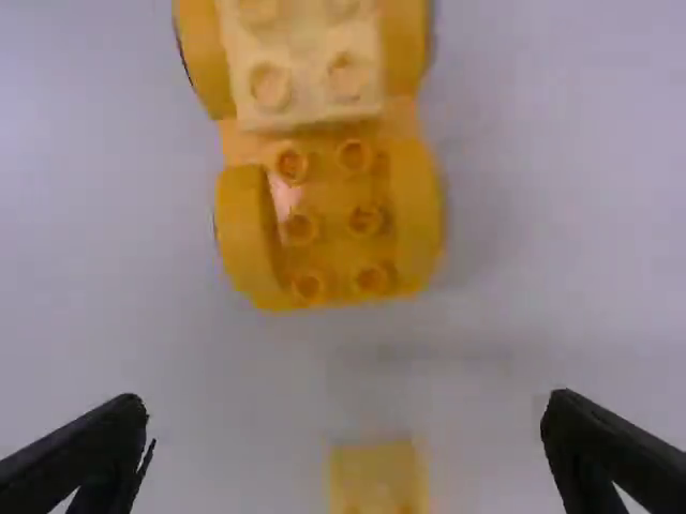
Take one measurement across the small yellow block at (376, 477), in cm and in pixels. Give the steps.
Physical span: about 3.3 cm
Edges: (330, 477), (424, 477)
Span in the image = 424 - 330 = 94 px
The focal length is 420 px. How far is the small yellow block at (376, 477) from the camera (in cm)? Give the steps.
Depth = focal length * physical span / span in the image = 420 * 3.3 / 94 = 14.7 cm
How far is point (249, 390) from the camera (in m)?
0.139
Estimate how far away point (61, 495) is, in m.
0.069
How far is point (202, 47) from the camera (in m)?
0.085
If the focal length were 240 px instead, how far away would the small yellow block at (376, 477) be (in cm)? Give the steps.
Depth = focal length * physical span / span in the image = 240 * 3.3 / 94 = 8.4 cm
